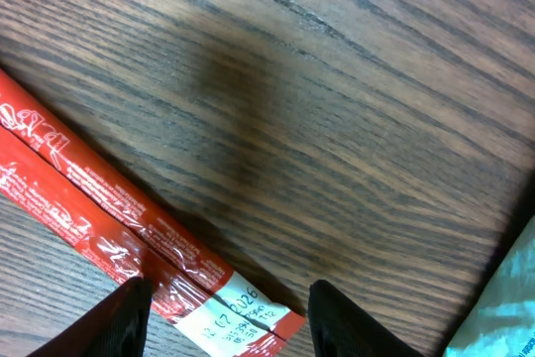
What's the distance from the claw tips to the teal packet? 3 inches
